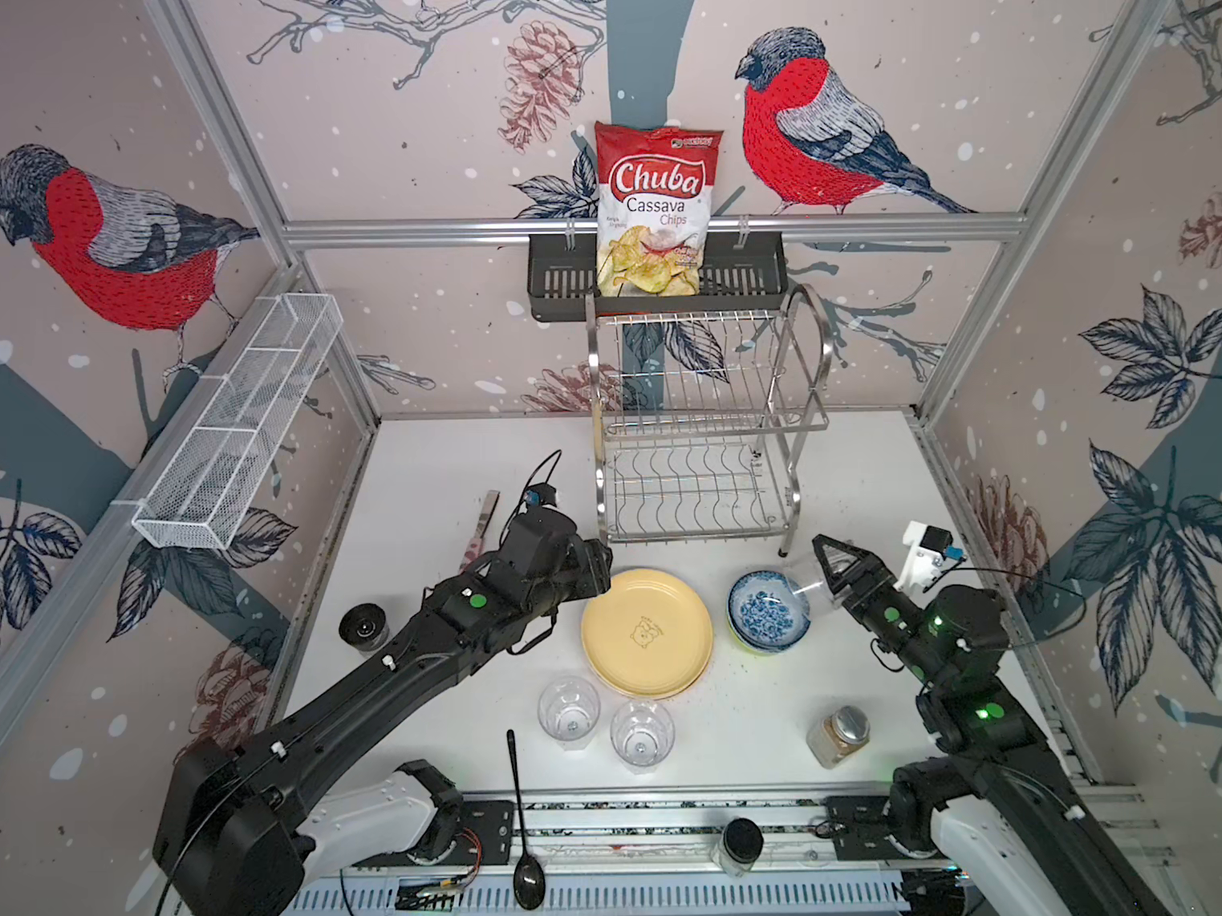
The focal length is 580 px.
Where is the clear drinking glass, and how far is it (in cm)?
(570, 710), 84.5 cm
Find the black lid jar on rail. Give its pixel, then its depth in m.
(742, 843), 0.652 m
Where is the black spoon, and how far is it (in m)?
(530, 888), 0.708 m
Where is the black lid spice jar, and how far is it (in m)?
(356, 622), 0.816 m
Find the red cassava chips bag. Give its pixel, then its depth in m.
(655, 183), 0.842 m
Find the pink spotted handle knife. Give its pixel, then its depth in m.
(489, 505), 1.077 m
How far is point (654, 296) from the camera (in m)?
0.892
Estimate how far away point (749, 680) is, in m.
0.877
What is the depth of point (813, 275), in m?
1.041
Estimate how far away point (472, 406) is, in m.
1.261
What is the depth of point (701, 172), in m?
0.846
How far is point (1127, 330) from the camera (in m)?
0.764
